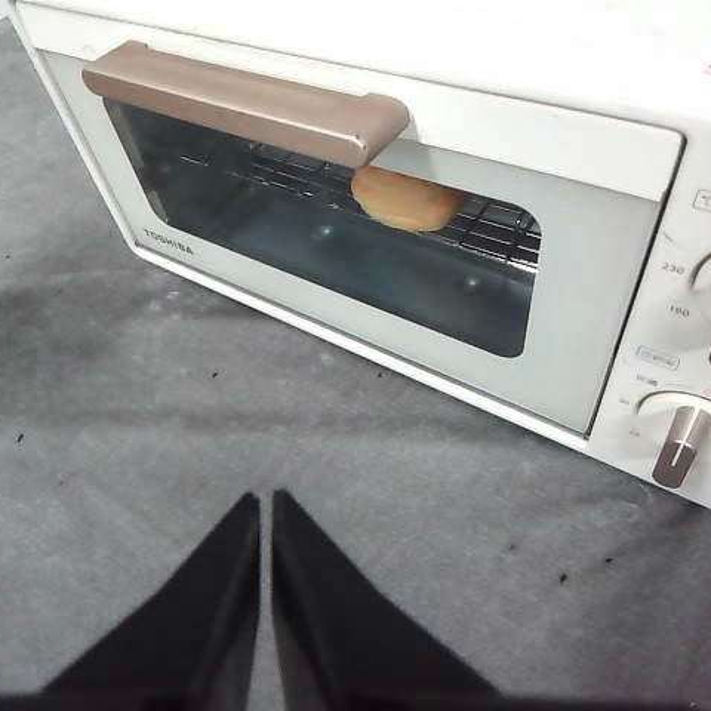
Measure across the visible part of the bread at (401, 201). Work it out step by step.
Real span ≈ 4.9 cm
Edges: (352, 188), (453, 216)
Apparent span = √((453 - 352)² + (216 - 188)²) = 105 px
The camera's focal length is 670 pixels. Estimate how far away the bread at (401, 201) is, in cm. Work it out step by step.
Distance from the camera = focal length · real span / apparent span = 670 · 4.9 / 105 = 31.3 cm
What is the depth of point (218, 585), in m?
0.087
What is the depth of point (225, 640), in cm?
8.3
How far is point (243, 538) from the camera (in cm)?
10.1
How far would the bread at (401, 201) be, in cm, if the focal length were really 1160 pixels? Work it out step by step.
Distance from the camera = focal length · real span / apparent span = 1160 · 4.9 / 105 = 54.1 cm
